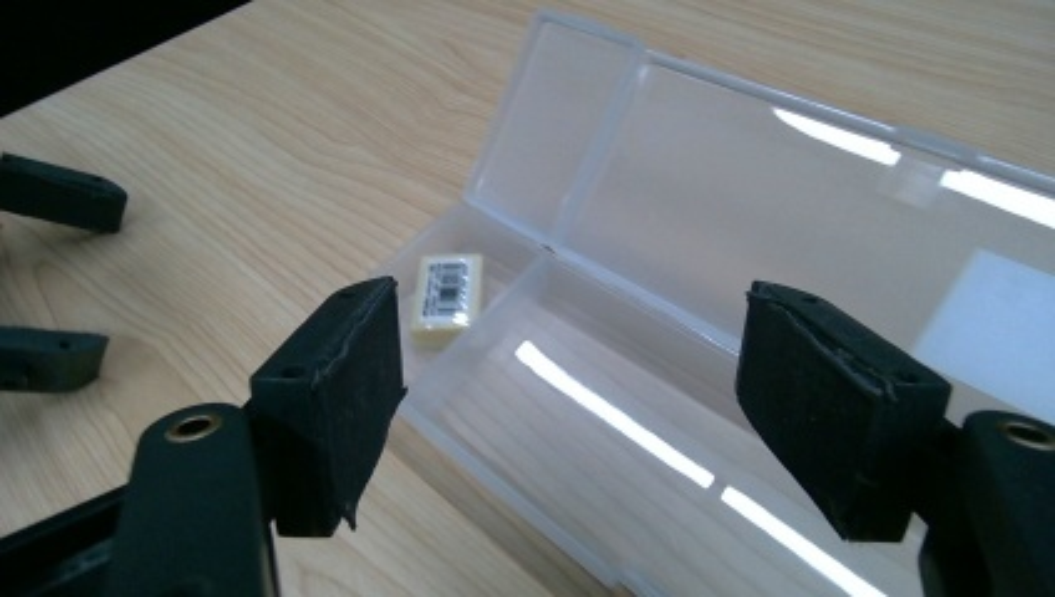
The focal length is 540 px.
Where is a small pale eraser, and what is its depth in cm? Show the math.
Location: (449, 292)
Edges: (416, 300), (481, 300)
Apparent size = 481 − 416 = 65 px
Real size ≈ 2.3 cm
Distance = focal length × real size ÷ apparent size = 540 × 2.3 ÷ 65 = 19.1 cm
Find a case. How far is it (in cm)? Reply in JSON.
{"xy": [675, 182], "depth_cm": 17.2}
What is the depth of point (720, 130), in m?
0.16
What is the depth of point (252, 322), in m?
0.20
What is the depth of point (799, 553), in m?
0.14
